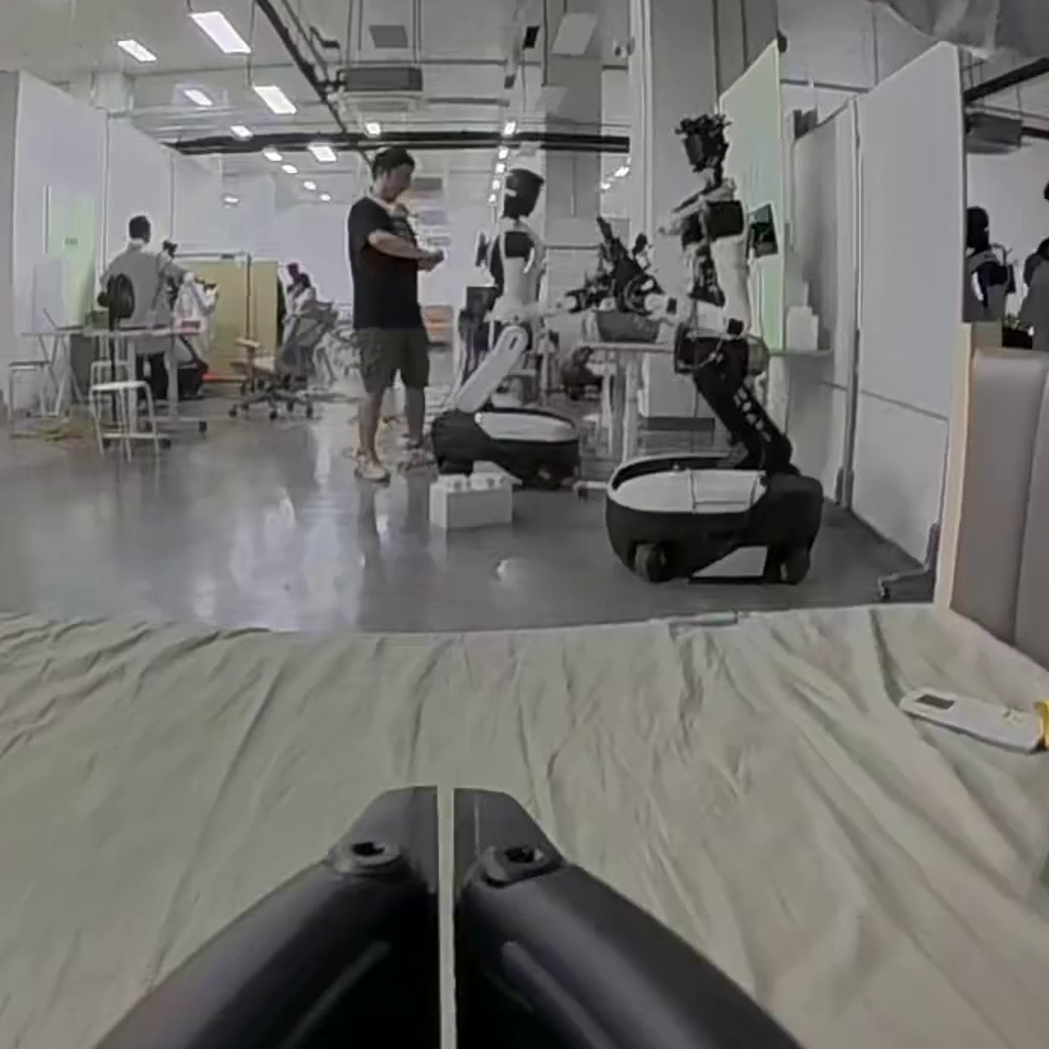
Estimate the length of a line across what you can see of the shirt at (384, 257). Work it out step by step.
Physical size ≈ 63.5 cm
Edge pixels: (382, 203), (388, 329)
Size in pixels = √((388 - 382)² + (329 - 203)²) = 126 px
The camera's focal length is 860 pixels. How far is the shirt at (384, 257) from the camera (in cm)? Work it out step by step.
Depth = focal length · physical size / size in pixels = 860 · 63.5 / 126 = 433.4 cm
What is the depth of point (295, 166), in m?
7.240
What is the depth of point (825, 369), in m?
3.627
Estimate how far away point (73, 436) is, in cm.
567.3
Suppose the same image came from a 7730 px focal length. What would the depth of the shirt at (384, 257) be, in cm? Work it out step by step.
Depth = focal length · physical size / size in pixels = 7730 · 63.5 / 126 = 3895.7 cm
